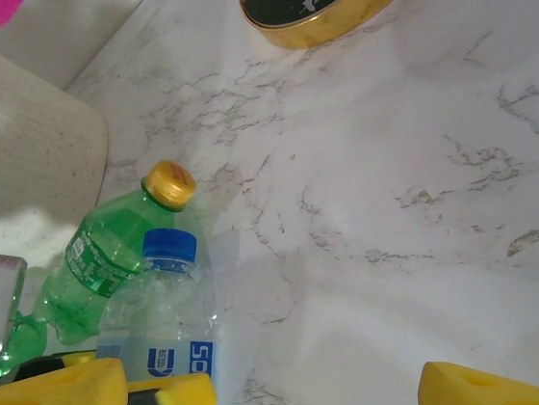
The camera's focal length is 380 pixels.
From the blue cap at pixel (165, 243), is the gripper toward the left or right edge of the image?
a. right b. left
a.
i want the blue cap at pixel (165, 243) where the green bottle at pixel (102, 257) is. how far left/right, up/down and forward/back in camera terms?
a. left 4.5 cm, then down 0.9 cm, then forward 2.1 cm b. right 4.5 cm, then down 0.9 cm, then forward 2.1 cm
a.
